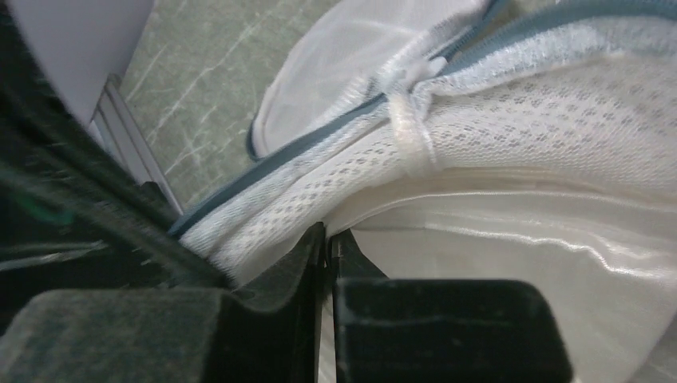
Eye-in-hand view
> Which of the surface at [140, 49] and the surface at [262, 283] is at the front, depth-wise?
the surface at [262, 283]
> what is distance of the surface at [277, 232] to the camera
around 4.2 inches
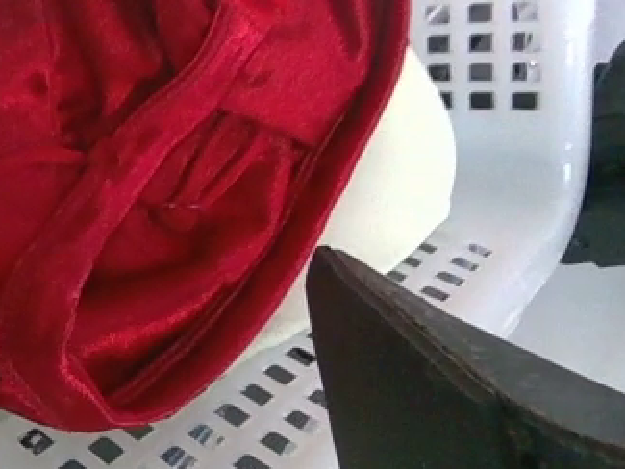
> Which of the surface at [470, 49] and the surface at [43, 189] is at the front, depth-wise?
the surface at [43, 189]
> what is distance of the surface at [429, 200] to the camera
around 11.8 inches
